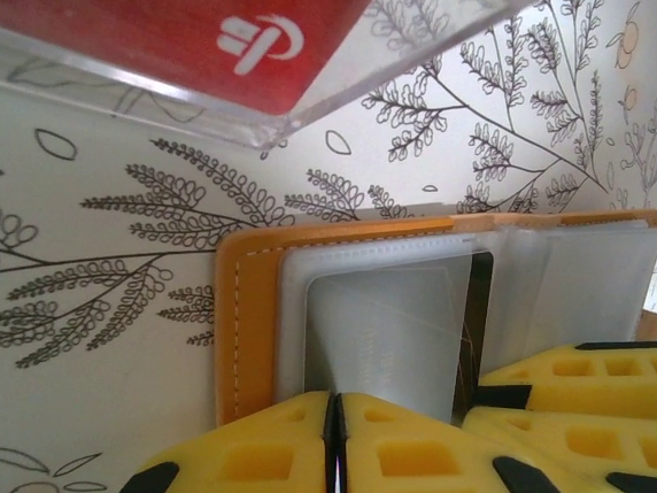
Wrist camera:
Q: What is the depth value of the spot at (161, 333)? Roughly is fine.
A: 77 mm
Q: Is it the case that the spot at (241, 263) is closer to the camera than the spot at (587, 355)?
A: Yes
Q: please estimate depth for the spot at (152, 208)
Roughly is fine.
A: 71 mm
Q: Camera distance of the spot at (654, 191)? Roughly is fine.
A: 181 mm
Q: Quick one: depth of the spot at (190, 240)? Roughly is fine.
A: 76 mm
Q: Estimate the true distance between the spot at (654, 191) and the spot at (587, 355). Roughly is fine.
A: 97 mm
Q: Depth reading at the spot at (431, 131)? Roughly is fine.
A: 101 mm
